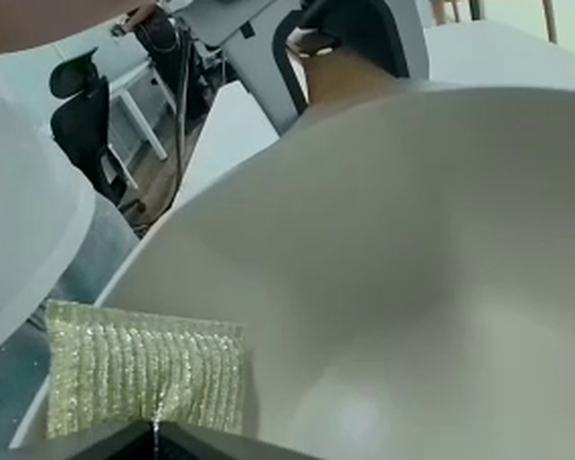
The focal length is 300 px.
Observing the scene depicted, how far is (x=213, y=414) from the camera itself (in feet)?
0.366

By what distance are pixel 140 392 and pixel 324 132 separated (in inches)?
5.85

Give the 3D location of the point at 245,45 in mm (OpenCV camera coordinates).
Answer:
(-16, -97, 154)

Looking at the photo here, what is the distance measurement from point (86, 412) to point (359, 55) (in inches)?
9.31

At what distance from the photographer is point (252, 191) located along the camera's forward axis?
151 mm

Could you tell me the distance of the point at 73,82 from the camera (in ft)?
3.549

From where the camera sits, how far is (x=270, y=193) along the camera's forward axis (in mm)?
156

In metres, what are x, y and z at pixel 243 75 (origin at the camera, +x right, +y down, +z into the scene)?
(-0.019, -0.082, 0.159)

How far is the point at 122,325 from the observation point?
105 mm

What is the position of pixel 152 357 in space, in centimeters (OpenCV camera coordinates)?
(-5.2, 5.2, 10.8)

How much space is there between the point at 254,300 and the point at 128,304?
0.212 feet

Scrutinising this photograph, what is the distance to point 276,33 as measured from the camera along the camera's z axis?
0.159 m

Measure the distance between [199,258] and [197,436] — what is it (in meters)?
0.081

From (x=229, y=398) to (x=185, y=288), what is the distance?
53 mm

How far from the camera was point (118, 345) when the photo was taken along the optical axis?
4.00 inches

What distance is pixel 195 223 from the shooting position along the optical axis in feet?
0.450

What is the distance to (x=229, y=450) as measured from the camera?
0.071 m

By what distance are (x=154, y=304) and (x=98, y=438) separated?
0.209ft
